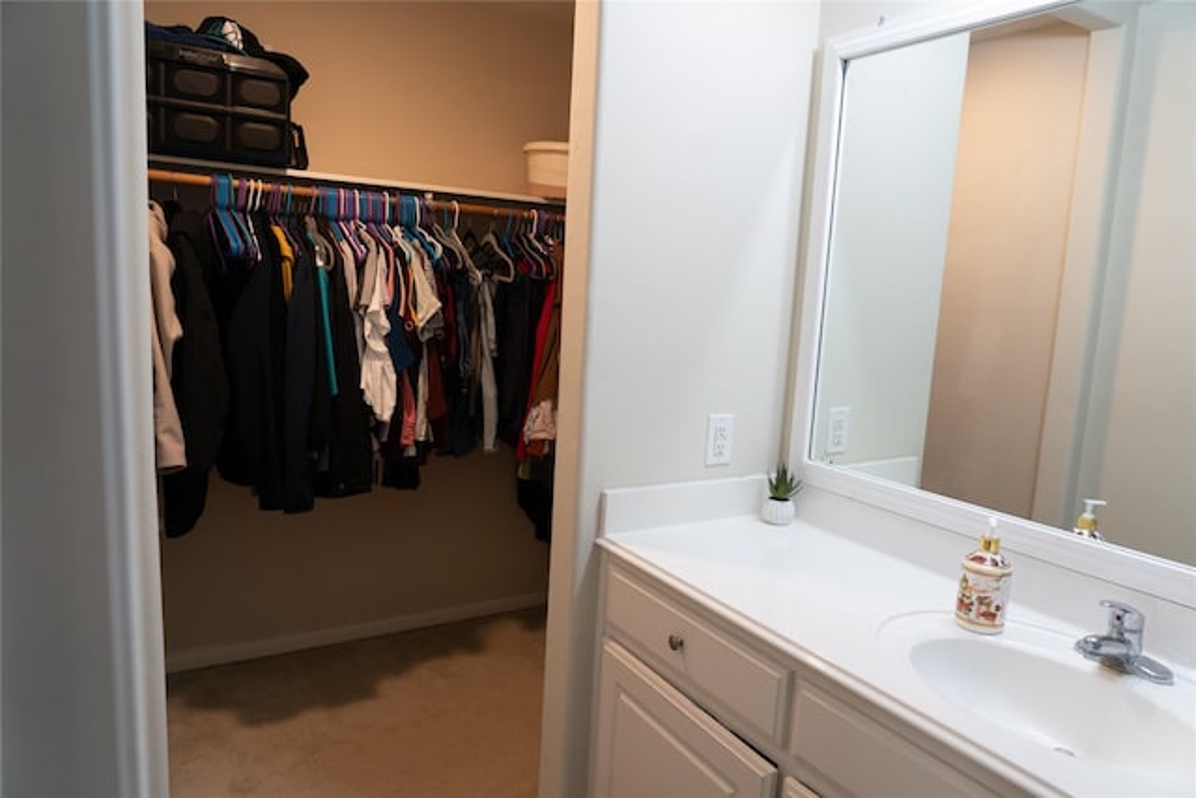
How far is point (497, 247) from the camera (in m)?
2.76
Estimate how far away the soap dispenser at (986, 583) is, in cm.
132.0
